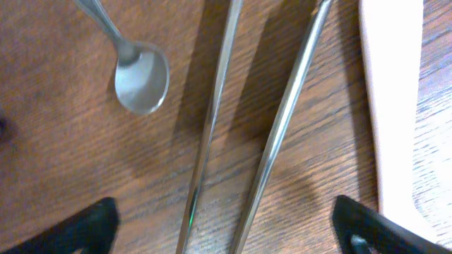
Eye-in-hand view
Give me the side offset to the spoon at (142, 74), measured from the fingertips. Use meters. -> 0.04 meters left.
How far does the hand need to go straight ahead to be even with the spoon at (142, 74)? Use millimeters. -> 38 millimeters.
